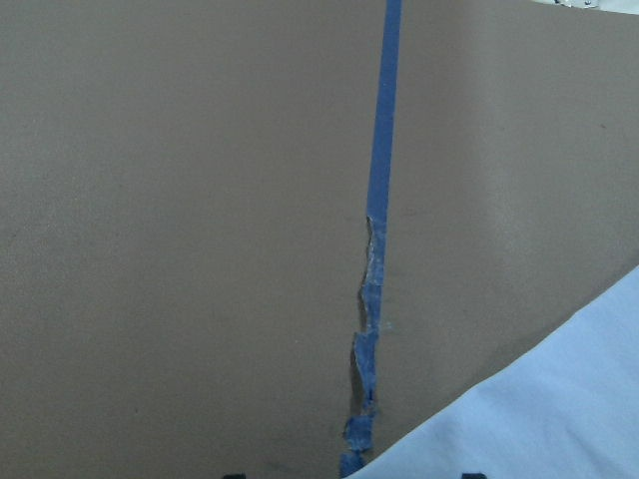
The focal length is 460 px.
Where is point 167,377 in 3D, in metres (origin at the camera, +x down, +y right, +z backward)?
(0.051, -0.058, -0.175)

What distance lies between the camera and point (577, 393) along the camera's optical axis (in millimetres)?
177

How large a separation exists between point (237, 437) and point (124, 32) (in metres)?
0.249

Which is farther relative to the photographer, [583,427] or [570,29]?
[570,29]

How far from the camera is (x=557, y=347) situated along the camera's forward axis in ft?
0.607

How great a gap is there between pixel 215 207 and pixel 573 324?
16.4 cm

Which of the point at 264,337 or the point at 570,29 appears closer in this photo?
the point at 264,337

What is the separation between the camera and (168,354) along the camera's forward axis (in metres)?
0.180

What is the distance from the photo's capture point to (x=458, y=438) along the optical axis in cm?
16.6

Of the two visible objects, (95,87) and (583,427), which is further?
(95,87)

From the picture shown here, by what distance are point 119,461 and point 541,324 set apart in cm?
17.0

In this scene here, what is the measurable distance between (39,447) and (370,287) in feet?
0.446

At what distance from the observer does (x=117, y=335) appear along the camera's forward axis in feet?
0.602

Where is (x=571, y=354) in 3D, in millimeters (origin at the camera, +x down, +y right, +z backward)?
(45, 100, -184)

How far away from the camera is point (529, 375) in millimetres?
178

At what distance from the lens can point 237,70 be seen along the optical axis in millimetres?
270

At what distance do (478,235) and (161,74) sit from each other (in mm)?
195

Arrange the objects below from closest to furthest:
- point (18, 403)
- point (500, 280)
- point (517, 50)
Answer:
point (18, 403), point (500, 280), point (517, 50)

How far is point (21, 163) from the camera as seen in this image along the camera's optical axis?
0.748 feet

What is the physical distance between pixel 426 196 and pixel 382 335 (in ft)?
0.250

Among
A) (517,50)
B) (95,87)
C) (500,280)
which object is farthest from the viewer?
(517,50)

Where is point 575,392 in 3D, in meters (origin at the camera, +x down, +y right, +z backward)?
(0.058, 0.098, -0.177)

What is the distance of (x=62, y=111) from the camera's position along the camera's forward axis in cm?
24.8
